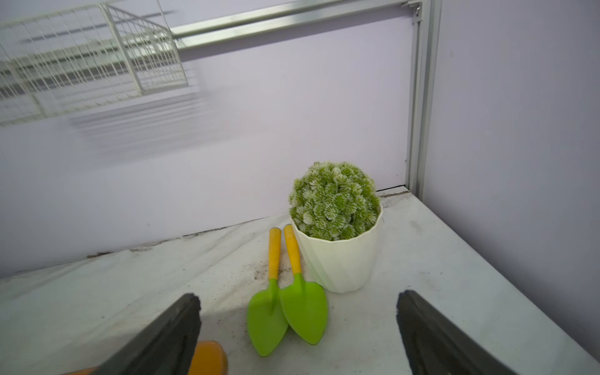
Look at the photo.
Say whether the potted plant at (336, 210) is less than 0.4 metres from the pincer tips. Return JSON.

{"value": true}

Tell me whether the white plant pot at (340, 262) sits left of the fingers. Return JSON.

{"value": false}

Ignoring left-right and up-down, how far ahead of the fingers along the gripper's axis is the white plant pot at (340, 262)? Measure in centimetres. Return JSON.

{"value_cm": 14.5}

